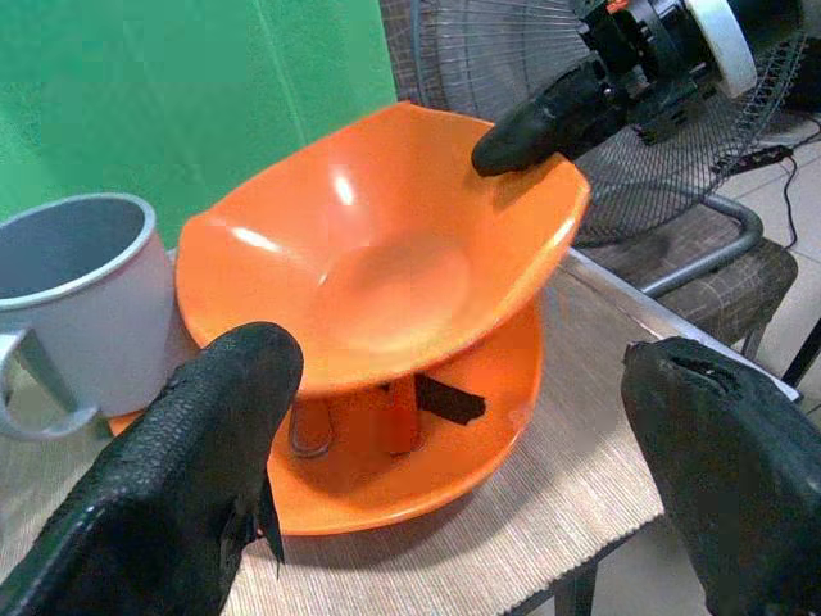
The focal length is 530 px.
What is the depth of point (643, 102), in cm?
22.0
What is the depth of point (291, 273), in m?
0.30
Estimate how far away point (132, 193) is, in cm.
34.7
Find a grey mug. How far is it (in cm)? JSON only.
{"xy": [90, 317], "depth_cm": 21.8}
